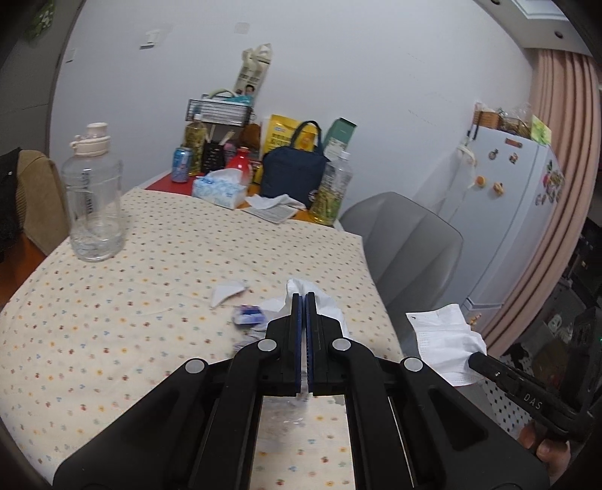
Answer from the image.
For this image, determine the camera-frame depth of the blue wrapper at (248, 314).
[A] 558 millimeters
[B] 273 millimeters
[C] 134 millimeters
B
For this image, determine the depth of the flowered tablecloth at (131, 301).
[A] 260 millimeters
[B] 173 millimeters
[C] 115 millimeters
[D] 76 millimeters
A
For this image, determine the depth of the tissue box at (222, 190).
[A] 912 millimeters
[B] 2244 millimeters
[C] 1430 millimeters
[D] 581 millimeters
D
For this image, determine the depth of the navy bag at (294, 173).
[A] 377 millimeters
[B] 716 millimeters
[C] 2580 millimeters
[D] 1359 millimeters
B
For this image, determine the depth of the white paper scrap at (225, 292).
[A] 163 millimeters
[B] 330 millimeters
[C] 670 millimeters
B
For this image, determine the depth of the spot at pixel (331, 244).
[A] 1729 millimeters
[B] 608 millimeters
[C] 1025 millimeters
B
